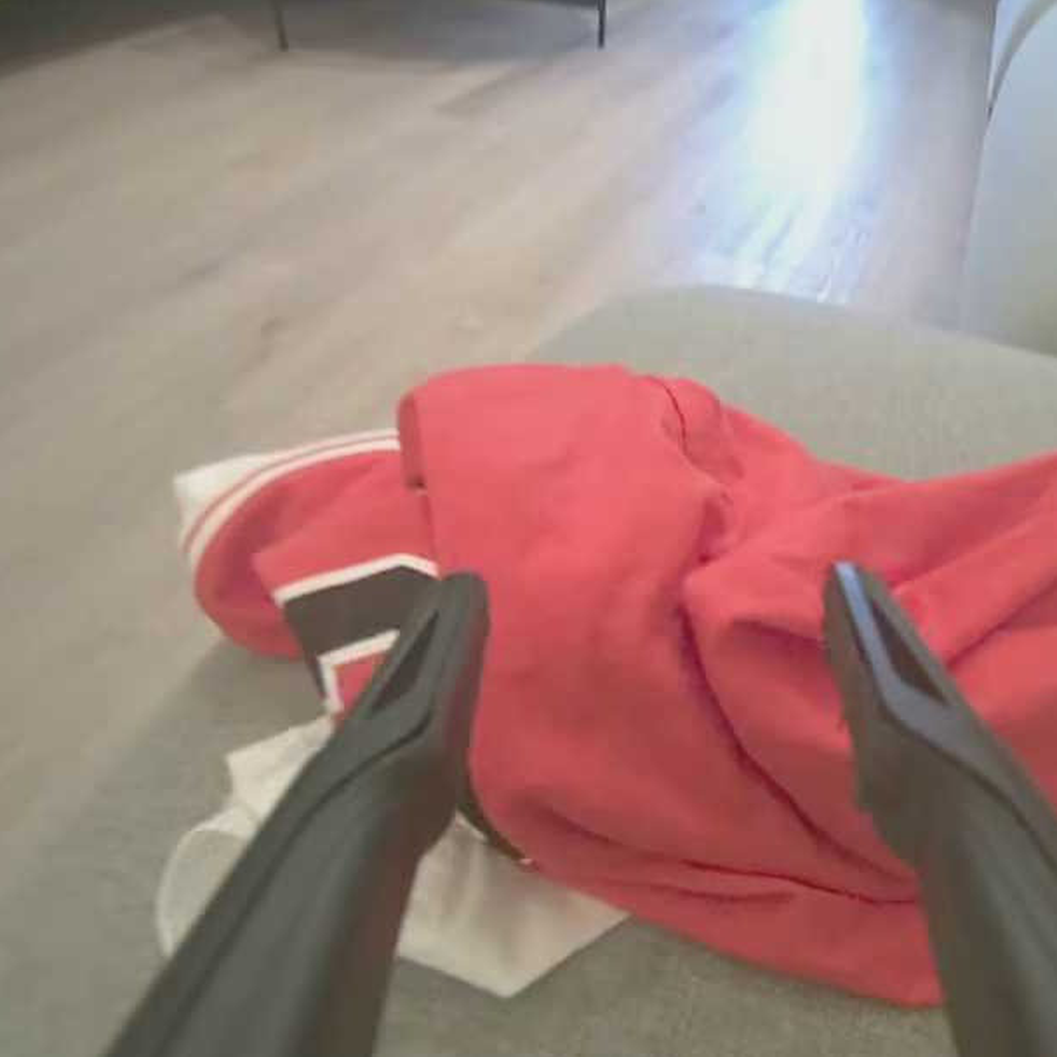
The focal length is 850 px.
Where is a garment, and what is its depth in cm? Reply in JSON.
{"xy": [645, 520], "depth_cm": 17.2}
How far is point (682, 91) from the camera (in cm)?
181.9
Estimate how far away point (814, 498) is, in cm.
20.7
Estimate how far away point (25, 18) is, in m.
1.859
